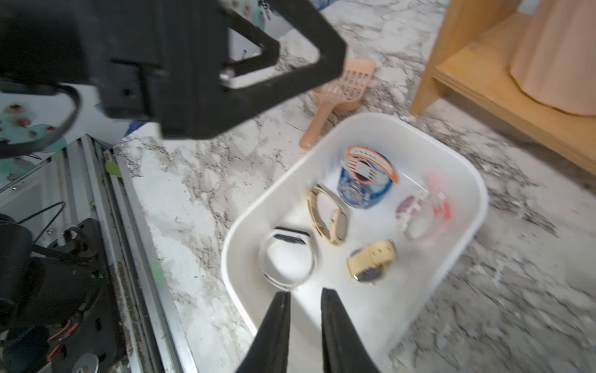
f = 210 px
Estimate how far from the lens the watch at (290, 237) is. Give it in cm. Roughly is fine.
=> 25 centimeters
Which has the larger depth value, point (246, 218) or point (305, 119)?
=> point (305, 119)
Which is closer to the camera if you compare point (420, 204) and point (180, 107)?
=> point (180, 107)
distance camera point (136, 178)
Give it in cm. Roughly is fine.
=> 35 centimeters
